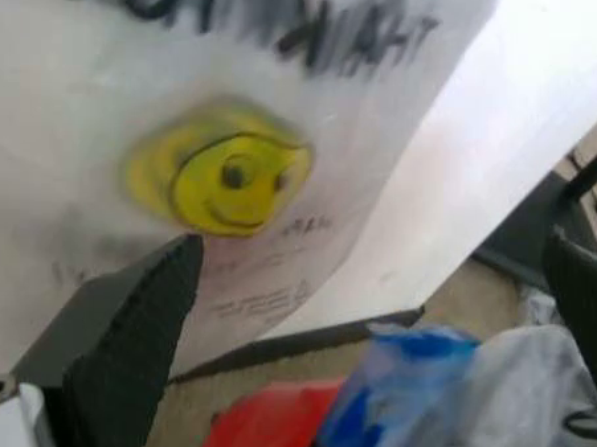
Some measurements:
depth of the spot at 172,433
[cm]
That's 54.2 cm.
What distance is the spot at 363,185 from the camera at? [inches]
The depth is 14.7 in.
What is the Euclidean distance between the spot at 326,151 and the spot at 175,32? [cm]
The distance is about 13.0 cm.
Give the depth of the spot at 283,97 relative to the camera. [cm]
About 26.0 cm.
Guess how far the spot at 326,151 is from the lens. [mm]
Looks like 311 mm.
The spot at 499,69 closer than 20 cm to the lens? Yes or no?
No.
